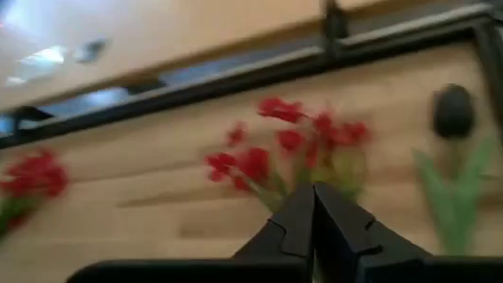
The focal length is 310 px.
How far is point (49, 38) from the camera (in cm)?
78.5
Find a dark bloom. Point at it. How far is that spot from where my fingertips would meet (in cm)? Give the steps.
Where the fingertips would meet: pixel (315, 194), depth ≈ 10.9 cm
Dark bloom: pixel (453, 109), depth ≈ 27.4 cm
Forward = object depth - fingertip depth = 27.4 - 10.9 = 16.5 cm
Right of the fingertips ≈ 13.9 cm
Down from the fingertips ≈ -4.7 cm
Total distance = sqrt(forward^2 + right^2 + down^2) = sqrt(16.5^2 + 13.9^2 + (-4.7)^2) = 22.1 cm
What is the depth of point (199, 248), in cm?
33.5
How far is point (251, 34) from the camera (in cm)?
46.0
